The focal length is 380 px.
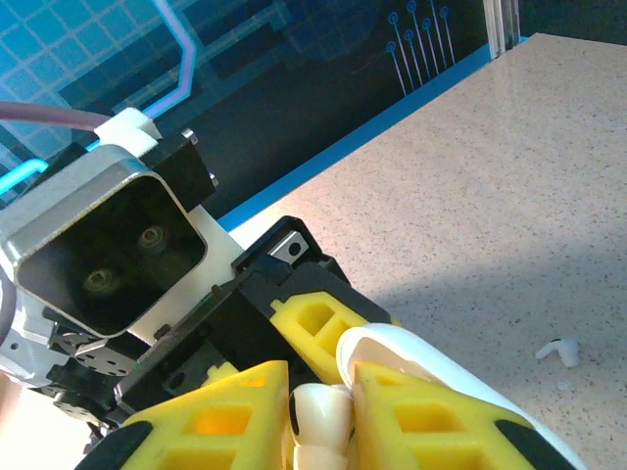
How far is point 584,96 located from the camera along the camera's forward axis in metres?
0.506

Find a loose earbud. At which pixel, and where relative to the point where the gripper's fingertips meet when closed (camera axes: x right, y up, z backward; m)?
(560, 350), offset (0.197, -0.055, -0.213)

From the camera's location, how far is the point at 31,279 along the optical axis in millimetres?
90

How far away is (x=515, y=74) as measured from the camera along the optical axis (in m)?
0.603

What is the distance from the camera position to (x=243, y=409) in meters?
0.069

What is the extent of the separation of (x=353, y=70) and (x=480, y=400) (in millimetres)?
668

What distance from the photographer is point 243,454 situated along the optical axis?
55mm

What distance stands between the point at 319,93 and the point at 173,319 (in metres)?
0.584

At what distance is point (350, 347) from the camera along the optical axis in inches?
3.76

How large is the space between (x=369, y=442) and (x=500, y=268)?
1.219 ft

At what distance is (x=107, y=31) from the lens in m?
0.504

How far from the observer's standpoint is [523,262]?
15.14 inches

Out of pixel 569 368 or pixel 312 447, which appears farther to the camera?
pixel 569 368

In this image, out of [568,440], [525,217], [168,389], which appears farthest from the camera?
[525,217]

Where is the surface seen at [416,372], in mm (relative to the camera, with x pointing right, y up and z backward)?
(22, -29, -83)

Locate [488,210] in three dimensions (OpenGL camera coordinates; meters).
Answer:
(0.203, 0.034, -0.448)

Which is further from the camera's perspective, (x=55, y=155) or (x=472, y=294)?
(x=55, y=155)

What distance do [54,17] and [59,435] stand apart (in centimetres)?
54.0
